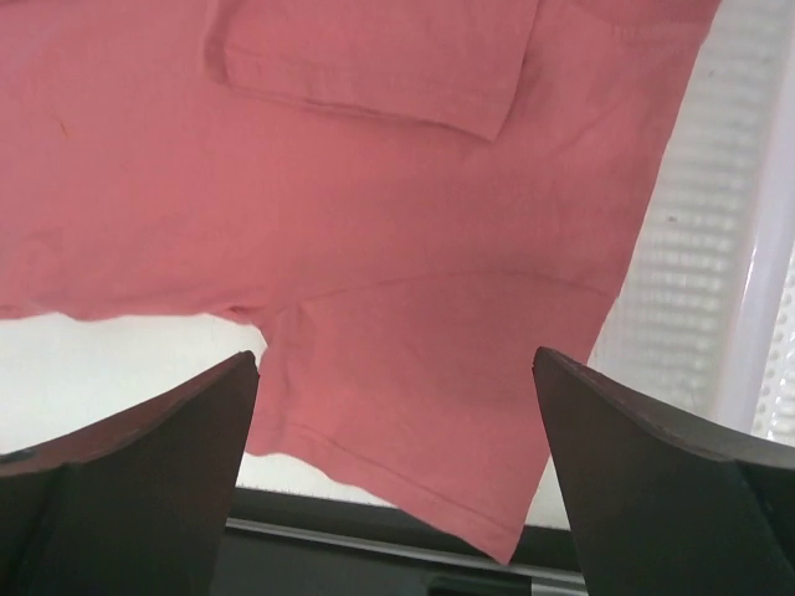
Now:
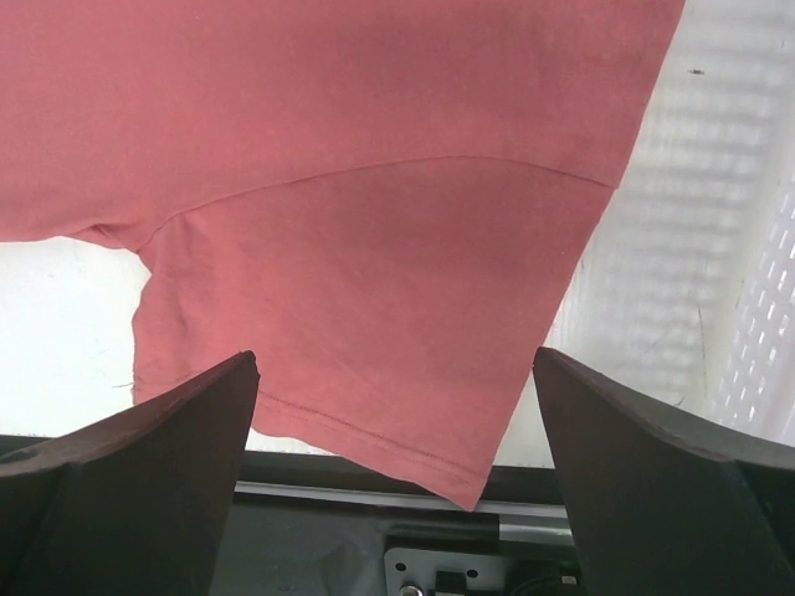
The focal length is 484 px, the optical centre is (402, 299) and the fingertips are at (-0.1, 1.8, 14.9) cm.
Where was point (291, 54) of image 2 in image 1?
[385, 199]
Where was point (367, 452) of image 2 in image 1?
[419, 504]
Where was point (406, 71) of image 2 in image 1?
[464, 213]
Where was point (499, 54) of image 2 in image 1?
[530, 204]
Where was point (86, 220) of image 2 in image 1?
[227, 303]
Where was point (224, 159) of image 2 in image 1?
[332, 266]
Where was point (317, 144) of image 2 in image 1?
[398, 258]
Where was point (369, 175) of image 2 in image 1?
[435, 281]
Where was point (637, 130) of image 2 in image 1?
[630, 258]
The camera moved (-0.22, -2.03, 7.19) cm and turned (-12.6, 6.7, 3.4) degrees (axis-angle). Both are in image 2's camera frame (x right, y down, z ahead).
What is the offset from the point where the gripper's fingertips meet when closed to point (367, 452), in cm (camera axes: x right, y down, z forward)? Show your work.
In image 1: (419, 504)
Lens distortion: small
Without the rotation = (419, 504) rotated by (12.6, -6.7, -3.4) degrees = (371, 388)
Parallax in y = 388 - 452 = -64 px
Pixels from centre = 388 - 299 = 89 px
Depth = (focal length * move down - pixels from centre * move ahead) / parallax = (484 * (-2.03) - 89 * 7.19) / (-64) = (-982.52 - 639.91) / (-64) = -1622.43 / (-64) = 25.4 cm
Right of the camera = (x - centre x) * depth / focal length = (367 - 402) * 25.4 / 484 = -1.8 cm
Down from the camera = (y - centre y) * depth / focal length = (452 - 299) * 25.4 / 484 = 8.0 cm
Offset = (right, down, depth) - fingertips = (-1.8, 8.0, 25.4) - (-0.1, 1.8, 14.9) = (-1.7, 6.2, 10.5) cm
Is that point where the fingertips would close? no
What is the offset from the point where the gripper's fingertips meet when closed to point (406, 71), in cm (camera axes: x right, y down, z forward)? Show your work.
In image 1: (464, 213)
Lens distortion: small
Without the rotation = (464, 213) rotated by (12.6, -6.7, -3.4) degrees = (400, 96)
Parallax in y = 96 - 71 = 25 px
Pixels from centre = 96 - 299 = -203 px
Depth = (focal length * move down - pixels from centre * move ahead) / parallax = (484 * (-2.03) - (-203) * 7.19) / 25 = (-982.52 - (-1459.57)) / 25 = 477.05 / 25 = 19.1 cm
Right of the camera = (x - centre x) * depth / focal length = (406 - 402) * 19.1 / 484 = 0.2 cm
Down from the camera = (y - centre y) * depth / focal length = (71 - 299) * 19.1 / 484 = -9.0 cm
Offset = (right, down, depth) - fingertips = (0.2, -9.0, 19.1) - (-0.1, 1.8, 14.9) = (0.3, -10.8, 4.2) cm
Is that point where the fingertips would close? no
